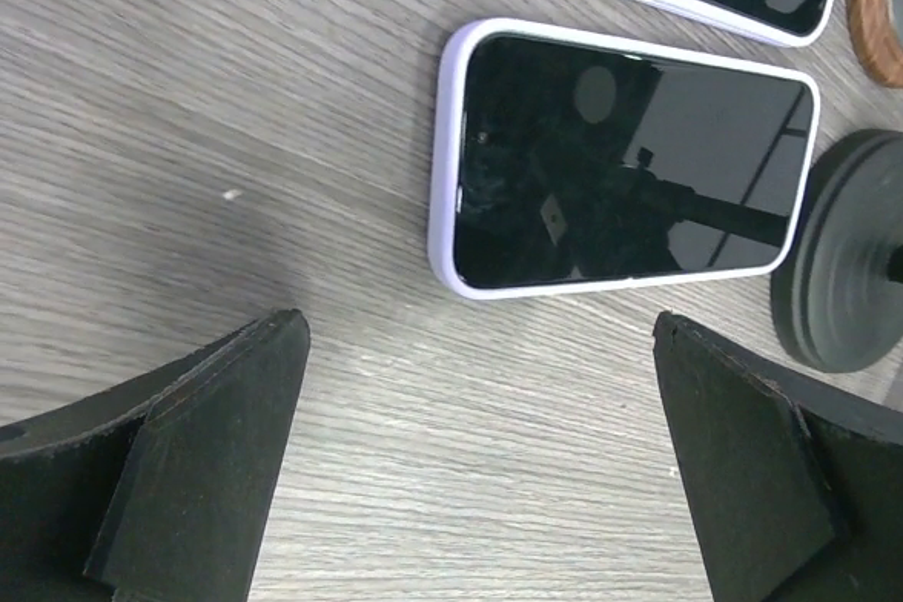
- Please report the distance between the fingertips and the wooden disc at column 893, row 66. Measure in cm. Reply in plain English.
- The wooden disc at column 893, row 66 is 21.8 cm away.
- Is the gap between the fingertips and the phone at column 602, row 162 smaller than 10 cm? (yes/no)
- yes
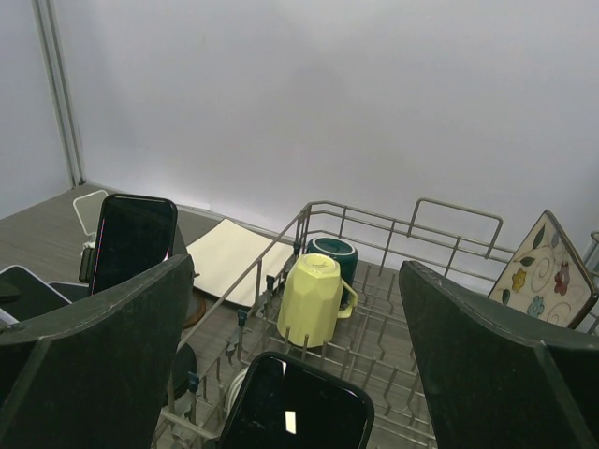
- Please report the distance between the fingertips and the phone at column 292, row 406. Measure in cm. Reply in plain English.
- The phone at column 292, row 406 is 9.9 cm away.
